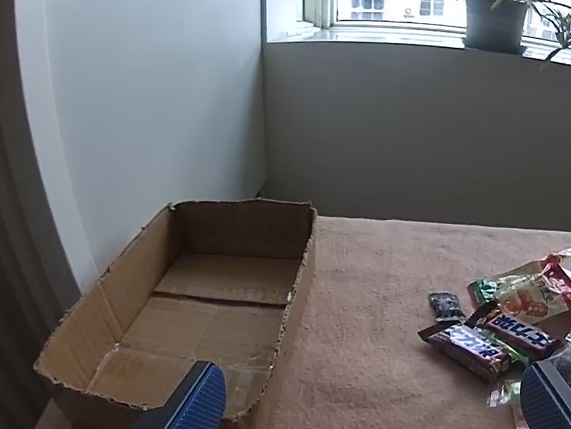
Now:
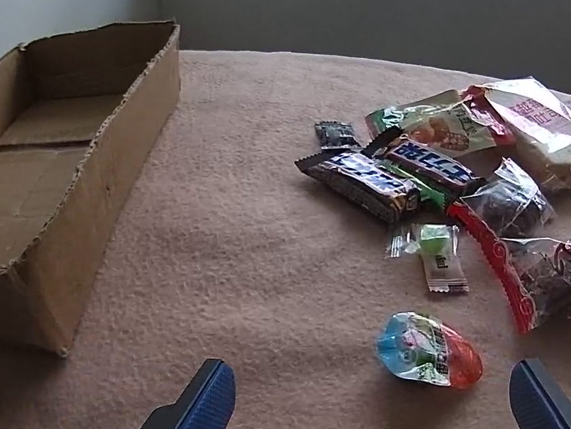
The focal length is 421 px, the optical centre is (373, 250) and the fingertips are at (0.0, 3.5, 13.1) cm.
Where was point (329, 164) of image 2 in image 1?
[444, 335]
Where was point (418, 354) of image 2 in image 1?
out of view
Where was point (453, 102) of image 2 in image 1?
[535, 272]
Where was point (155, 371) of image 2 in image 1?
out of view
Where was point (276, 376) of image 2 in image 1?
out of view
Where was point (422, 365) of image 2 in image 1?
out of view
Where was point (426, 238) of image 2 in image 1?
[515, 393]
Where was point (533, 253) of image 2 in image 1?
out of view
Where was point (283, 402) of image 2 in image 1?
out of view
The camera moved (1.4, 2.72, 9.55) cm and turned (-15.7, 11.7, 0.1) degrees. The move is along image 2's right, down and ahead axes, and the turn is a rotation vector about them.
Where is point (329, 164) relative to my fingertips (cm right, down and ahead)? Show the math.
Same point in image 1: (444, 335)
Lens distortion: too large to triangulate
Depth ~ 25.0 cm
Right of the camera = (x - centre x) * depth / focal length = (329 - 373) * 25.0 / 421 = -2.6 cm
Down from the camera = (y - centre y) * depth / focal length = (164 - 250) * 25.0 / 421 = -5.1 cm
Offset = (right, down, depth) - fingertips = (-2.6, -5.1, 25.0) - (0.0, 3.5, 13.1) = (-2.6, -8.6, 11.9) cm
Would the fingertips close on that exact spot? no
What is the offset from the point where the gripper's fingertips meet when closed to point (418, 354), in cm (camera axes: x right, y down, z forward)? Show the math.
Same point in image 1: out of view, so can't triangulate
Depth ~ 16.4 cm
Right of the camera ~ 1.8 cm
Down from the camera ~ 4.2 cm
Offset = (right, down, depth) - fingertips = (1.8, 4.2, 16.4) - (0.0, 3.5, 13.1) = (1.8, 0.7, 3.3) cm
Would the fingertips close on that exact spot? no
